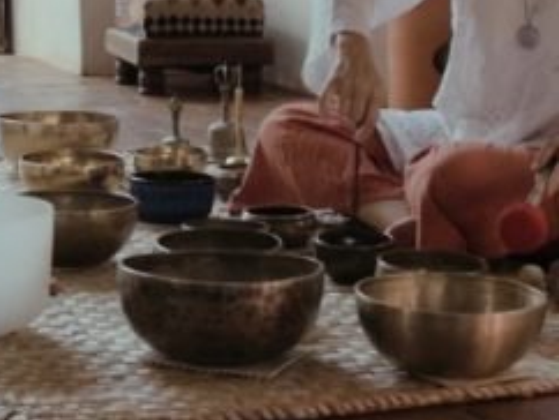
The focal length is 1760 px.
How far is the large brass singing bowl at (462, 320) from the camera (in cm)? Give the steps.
Edges: (356, 315), (547, 315)
Actual size ≈ 21.3 cm
Size in the image = 547 - 356 = 191 px
Distance = focal length · actual size / size in the image = 1760 · 21.3 / 191 = 196.3 cm
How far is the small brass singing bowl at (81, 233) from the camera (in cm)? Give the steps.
Edges: (30, 194), (127, 194)
Actual size ≈ 13.8 cm
Size in the image = 127 - 30 = 97 px
Distance = focal length · actual size / size in the image = 1760 · 13.8 / 97 = 250.4 cm
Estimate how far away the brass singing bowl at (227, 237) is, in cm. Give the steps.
Edges: (157, 240), (280, 240)
Actual size ≈ 15.8 cm
Size in the image = 280 - 157 = 123 px
Distance = focal length · actual size / size in the image = 1760 · 15.8 / 123 = 226.1 cm
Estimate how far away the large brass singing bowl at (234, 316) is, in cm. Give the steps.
Edges: (120, 304), (321, 304)
Actual size ≈ 22.7 cm
Size in the image = 321 - 120 = 201 px
Distance = focal length · actual size / size in the image = 1760 · 22.7 / 201 = 198.8 cm
